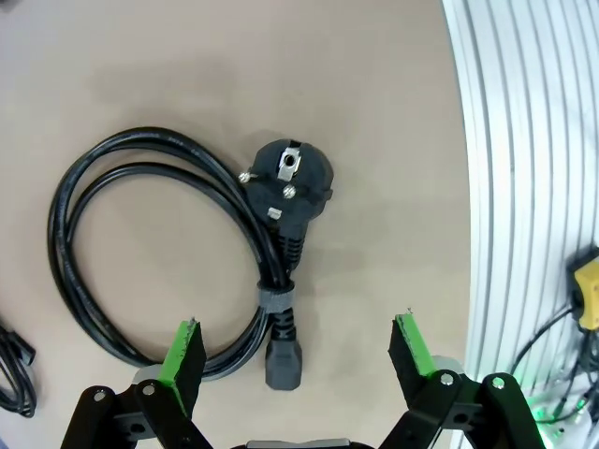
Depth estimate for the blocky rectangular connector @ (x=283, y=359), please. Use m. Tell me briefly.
Close to 0.186m.
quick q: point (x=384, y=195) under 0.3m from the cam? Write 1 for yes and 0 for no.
1
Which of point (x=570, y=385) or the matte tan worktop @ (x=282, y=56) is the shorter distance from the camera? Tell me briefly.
Closer: the matte tan worktop @ (x=282, y=56)
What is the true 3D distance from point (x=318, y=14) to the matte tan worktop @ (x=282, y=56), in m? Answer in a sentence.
They're about 0.030m apart.
